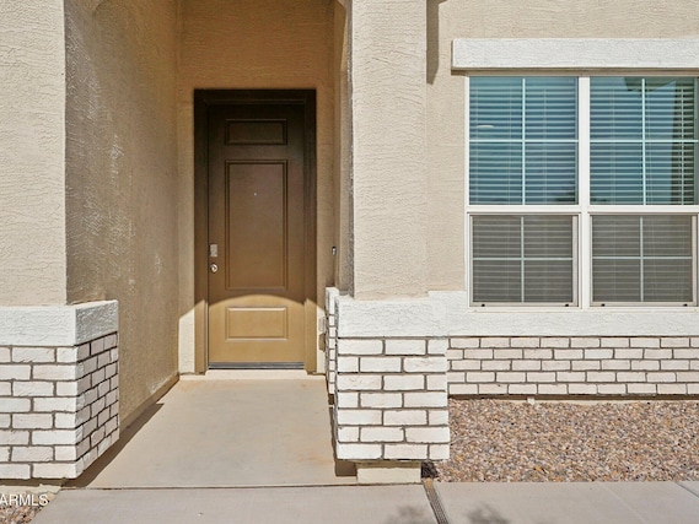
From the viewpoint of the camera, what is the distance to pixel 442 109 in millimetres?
4597

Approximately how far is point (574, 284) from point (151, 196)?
366 cm

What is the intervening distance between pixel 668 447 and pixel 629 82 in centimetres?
297

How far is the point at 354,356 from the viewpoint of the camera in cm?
295

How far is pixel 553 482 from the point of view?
3.10 meters

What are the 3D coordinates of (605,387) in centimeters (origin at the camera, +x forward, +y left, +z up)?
(461, -218, -107)

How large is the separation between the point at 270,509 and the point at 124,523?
70 cm

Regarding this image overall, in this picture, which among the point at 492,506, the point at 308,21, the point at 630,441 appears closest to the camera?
the point at 492,506

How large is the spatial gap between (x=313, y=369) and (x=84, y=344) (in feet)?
9.40

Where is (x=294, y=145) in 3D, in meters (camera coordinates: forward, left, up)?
(5.65, 0.58, 1.22)

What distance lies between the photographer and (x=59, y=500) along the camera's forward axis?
2.85 metres

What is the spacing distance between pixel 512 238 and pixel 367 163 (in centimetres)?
213

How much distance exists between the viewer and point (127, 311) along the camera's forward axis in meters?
3.89

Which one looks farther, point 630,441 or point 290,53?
point 290,53

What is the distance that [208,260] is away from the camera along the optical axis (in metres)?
5.59

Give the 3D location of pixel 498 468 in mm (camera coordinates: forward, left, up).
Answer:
(3327, -914, -1269)

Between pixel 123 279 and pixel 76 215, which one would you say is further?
pixel 123 279

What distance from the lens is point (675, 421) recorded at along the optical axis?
13.7 feet

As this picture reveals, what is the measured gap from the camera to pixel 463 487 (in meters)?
3.03

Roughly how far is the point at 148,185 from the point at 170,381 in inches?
73.2

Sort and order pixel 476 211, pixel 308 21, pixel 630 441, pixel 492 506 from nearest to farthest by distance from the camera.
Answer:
pixel 492 506, pixel 630 441, pixel 476 211, pixel 308 21

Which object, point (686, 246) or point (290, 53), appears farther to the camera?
point (290, 53)

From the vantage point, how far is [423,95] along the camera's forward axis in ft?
9.87
